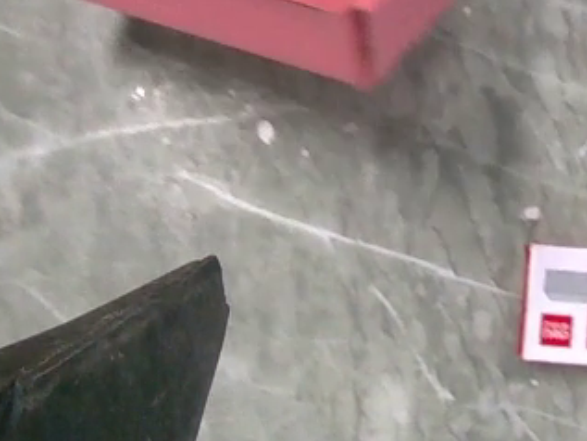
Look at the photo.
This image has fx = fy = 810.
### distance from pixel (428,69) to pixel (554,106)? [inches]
1.8 inches

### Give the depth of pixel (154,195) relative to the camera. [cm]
29.0 centimetres

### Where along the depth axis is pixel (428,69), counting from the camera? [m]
0.276 metres

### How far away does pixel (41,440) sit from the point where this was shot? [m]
0.100 metres

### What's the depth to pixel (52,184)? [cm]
29.7 centimetres

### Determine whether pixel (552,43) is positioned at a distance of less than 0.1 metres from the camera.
nope

